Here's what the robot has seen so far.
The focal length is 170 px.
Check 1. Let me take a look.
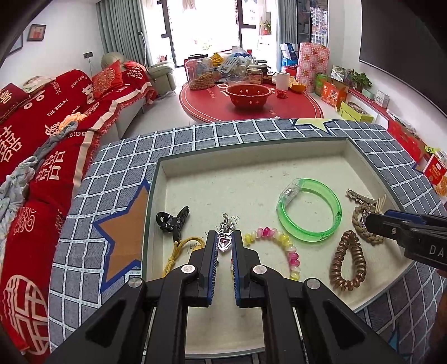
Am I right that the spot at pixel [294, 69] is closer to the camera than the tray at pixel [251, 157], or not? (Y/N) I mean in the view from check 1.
N.
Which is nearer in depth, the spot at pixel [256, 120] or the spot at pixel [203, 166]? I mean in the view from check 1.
The spot at pixel [203, 166].
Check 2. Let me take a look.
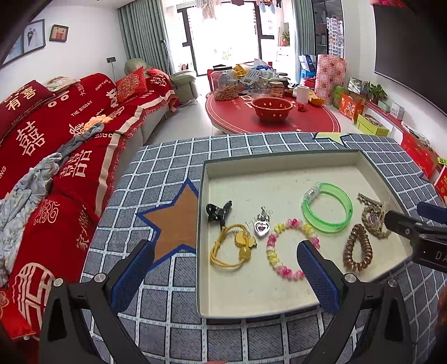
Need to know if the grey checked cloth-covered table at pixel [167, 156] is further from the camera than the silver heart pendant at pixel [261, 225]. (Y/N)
Y.
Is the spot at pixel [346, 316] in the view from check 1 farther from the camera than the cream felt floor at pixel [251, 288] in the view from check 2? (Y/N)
N.
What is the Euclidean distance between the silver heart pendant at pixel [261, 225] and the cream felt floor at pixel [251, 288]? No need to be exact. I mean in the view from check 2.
0.08m.
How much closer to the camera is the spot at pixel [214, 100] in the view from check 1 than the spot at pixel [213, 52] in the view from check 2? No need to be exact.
2.57m.
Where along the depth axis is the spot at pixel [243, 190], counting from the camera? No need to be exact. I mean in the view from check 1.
0.20m.
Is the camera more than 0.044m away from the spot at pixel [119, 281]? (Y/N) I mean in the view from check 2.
Y.
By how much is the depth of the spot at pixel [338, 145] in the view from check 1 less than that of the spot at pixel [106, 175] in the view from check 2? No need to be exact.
0.53m.
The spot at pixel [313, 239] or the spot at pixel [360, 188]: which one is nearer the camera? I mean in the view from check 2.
The spot at pixel [313, 239].
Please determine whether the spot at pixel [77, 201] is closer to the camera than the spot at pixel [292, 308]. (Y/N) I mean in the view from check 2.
N.
